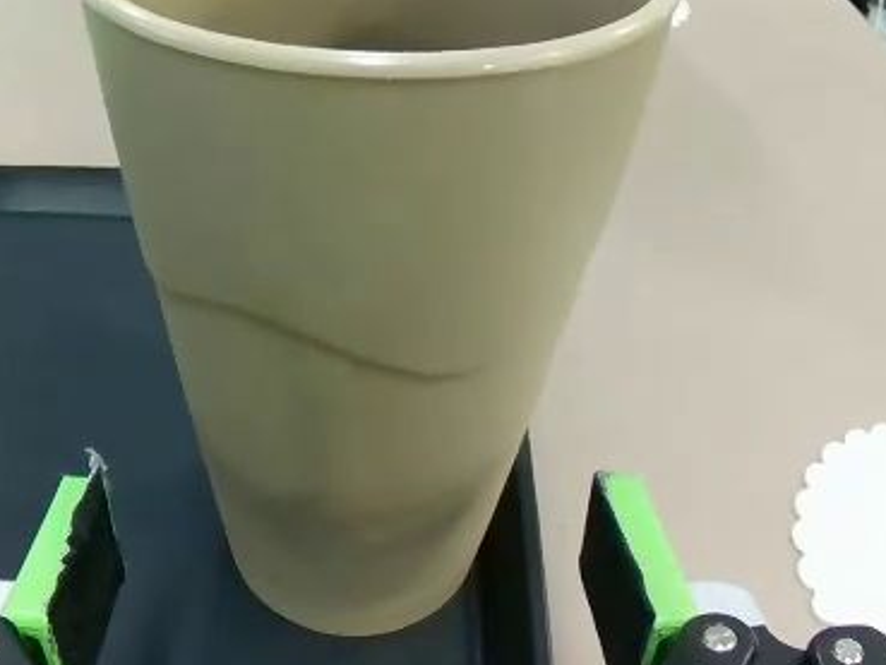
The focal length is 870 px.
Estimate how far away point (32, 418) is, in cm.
24.6
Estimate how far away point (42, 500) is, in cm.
22.5
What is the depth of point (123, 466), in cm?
23.4
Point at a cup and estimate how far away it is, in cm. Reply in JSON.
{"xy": [378, 61], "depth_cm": 8.6}
